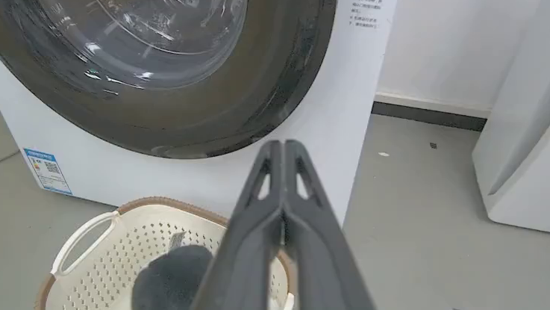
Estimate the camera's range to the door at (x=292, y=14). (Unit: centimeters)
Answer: 35.7 centimeters, roughly.
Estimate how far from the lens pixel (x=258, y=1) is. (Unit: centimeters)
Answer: About 36.8 centimeters from the camera.
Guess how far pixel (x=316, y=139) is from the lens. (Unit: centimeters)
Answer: About 49.4 centimeters from the camera.
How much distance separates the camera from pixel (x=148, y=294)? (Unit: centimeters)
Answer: About 49.9 centimeters from the camera.
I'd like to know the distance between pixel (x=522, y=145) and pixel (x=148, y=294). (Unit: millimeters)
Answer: About 666 millimeters.
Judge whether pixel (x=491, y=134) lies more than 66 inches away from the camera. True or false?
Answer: false
